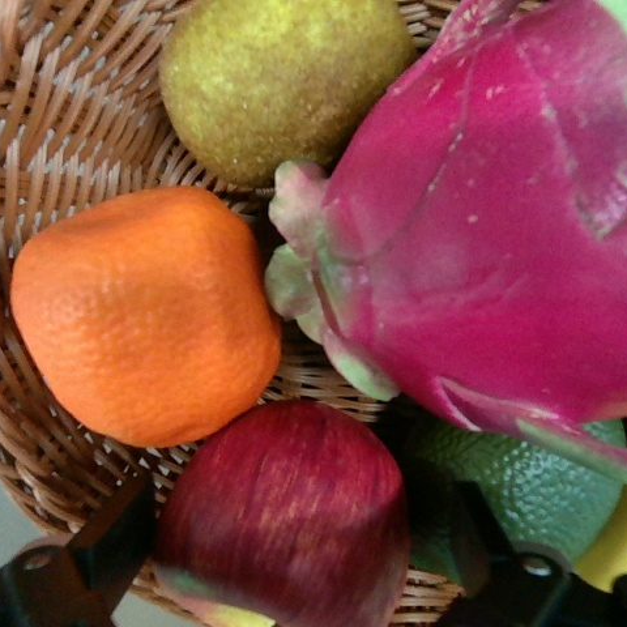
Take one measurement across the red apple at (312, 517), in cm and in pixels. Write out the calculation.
Actual size ≈ 6.5 cm
Endpoints: (175, 484), (409, 540)
Size in the image = √((409 − 175)² + (540 − 484)²) = 241 px
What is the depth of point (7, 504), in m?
0.231
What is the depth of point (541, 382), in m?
0.102
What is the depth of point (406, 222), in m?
0.102
